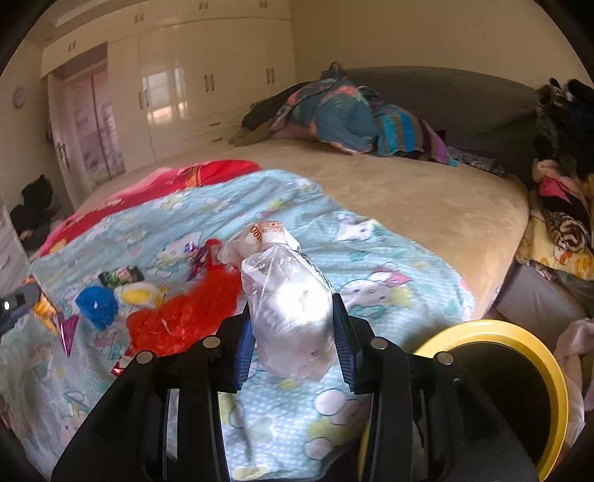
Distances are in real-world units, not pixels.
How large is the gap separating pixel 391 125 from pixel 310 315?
3.593 ft

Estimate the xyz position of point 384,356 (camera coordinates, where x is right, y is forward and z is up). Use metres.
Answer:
(0.031, 0.068, -0.039)

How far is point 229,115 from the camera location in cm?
239.9

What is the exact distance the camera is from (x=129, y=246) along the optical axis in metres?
0.391

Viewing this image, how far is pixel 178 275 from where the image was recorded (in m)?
0.337

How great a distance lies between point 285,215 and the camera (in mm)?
411

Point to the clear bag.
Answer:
[289,316]

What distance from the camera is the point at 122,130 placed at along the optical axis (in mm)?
1771

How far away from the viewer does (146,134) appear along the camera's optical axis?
1.971 metres

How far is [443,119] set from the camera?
107.1 centimetres

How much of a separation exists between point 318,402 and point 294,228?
0.931ft

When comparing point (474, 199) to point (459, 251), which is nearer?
point (459, 251)

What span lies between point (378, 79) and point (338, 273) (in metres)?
1.864

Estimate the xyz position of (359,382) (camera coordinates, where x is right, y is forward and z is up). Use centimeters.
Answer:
(2.1, 6.1, -4.4)

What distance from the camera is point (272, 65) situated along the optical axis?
7.494ft

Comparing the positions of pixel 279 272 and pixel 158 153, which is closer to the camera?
pixel 279 272

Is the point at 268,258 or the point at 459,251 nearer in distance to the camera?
the point at 268,258

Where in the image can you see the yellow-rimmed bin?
(520,334)

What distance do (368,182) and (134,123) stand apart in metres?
2.615
